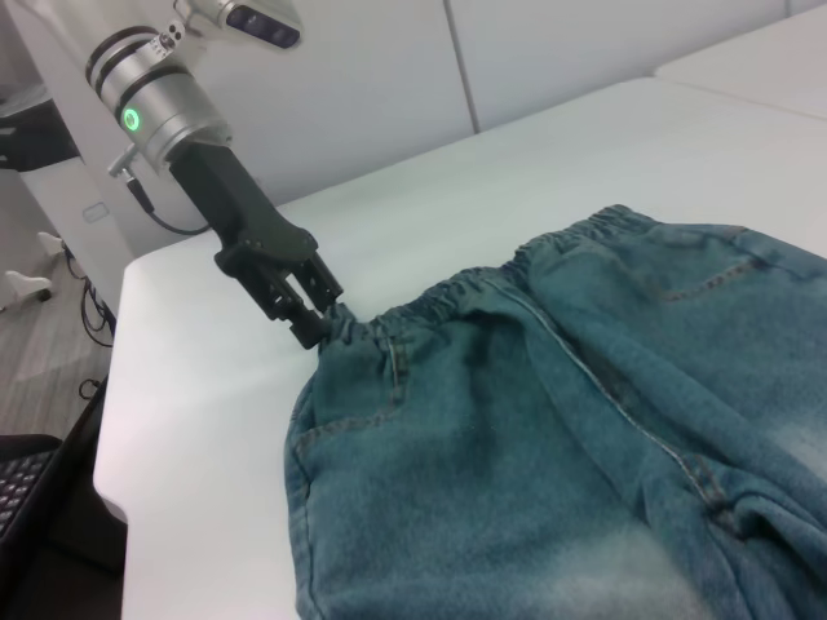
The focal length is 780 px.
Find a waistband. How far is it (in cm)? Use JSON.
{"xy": [446, 300], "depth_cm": 51.2}
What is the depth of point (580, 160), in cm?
70.7
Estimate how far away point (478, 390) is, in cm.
44.2
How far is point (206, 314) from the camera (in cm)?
64.9
